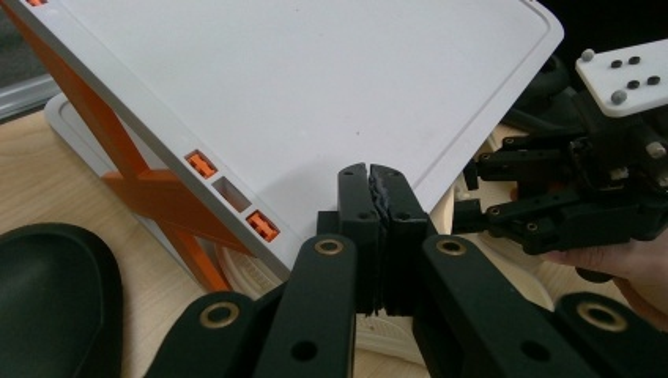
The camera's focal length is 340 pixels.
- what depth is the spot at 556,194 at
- 19.5 centimeters
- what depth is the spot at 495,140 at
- 41.2 centimeters
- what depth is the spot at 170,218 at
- 16.7 centimeters
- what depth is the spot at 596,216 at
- 17.8 centimeters
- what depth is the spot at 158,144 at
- 10.5 centimeters
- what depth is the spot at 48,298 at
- 19.8 centimeters
